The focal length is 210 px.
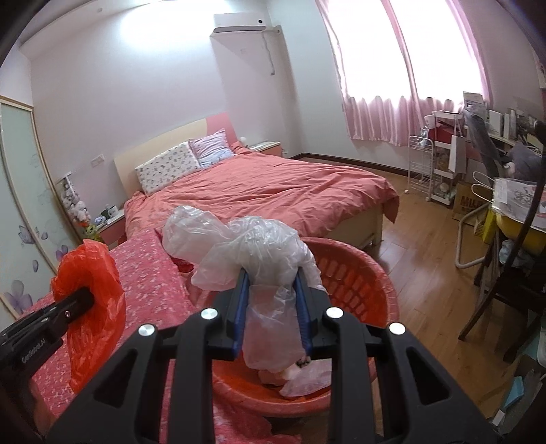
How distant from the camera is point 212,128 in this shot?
2366 mm

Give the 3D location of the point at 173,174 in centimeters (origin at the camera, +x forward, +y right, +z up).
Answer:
(206.3, -107.0, 53.5)

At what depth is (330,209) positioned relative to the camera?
2.989ft

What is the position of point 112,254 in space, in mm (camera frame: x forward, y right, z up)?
(483, -472, -91)

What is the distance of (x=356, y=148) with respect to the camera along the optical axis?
2532 mm

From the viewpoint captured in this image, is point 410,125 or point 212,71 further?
point 212,71

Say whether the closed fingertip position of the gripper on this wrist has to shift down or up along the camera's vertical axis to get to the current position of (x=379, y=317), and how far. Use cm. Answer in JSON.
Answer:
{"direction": "down", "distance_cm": 8.9}

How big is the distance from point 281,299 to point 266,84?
332.0 cm

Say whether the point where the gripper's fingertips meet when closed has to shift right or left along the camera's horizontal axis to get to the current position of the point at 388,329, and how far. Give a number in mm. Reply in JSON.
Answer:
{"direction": "right", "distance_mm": 43}

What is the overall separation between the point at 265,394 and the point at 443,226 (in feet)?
5.717

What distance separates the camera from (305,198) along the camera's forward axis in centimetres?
103.1

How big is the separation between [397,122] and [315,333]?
243.6cm

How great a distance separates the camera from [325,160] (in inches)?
120.78

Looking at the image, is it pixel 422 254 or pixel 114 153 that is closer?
pixel 422 254

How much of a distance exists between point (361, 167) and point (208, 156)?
1960 millimetres

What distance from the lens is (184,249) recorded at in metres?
0.148

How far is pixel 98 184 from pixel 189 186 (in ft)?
4.324

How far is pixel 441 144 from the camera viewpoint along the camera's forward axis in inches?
48.13

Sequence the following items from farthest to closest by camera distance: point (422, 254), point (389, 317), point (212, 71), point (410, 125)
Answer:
1. point (212, 71)
2. point (410, 125)
3. point (422, 254)
4. point (389, 317)

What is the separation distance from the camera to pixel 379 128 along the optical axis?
2.057 meters

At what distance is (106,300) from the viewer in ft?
0.371

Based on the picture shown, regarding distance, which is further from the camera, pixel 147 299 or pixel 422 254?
pixel 422 254

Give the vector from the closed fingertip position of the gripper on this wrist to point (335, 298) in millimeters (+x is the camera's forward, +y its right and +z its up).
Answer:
(262, 127, -114)

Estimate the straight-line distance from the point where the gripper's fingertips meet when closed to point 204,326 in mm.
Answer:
67

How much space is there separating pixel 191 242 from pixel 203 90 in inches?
111.16

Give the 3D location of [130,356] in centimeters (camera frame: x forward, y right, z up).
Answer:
(4.9, -4.8, -4.5)

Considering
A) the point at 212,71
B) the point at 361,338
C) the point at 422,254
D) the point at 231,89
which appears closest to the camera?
the point at 361,338
